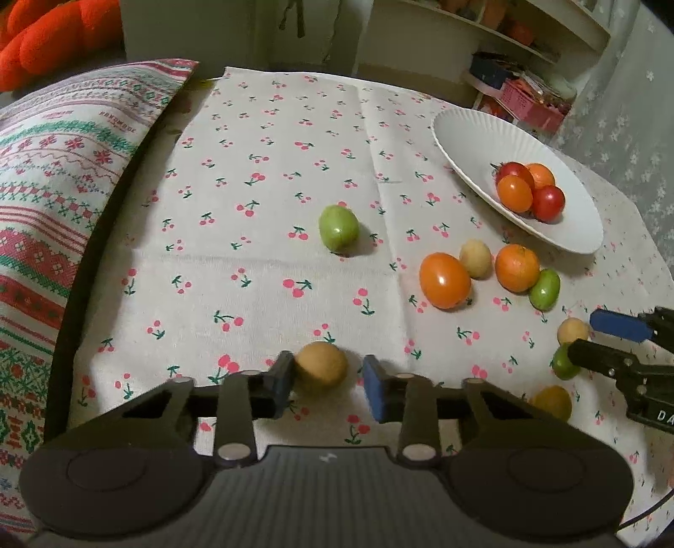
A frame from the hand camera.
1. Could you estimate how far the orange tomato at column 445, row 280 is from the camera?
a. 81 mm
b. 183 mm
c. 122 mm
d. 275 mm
b
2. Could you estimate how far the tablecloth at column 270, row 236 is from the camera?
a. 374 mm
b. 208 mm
b
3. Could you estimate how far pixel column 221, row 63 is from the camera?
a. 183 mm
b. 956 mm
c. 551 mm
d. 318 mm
d
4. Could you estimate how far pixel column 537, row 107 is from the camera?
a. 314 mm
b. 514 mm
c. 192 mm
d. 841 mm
d
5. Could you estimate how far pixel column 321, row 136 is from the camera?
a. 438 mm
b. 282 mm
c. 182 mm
b
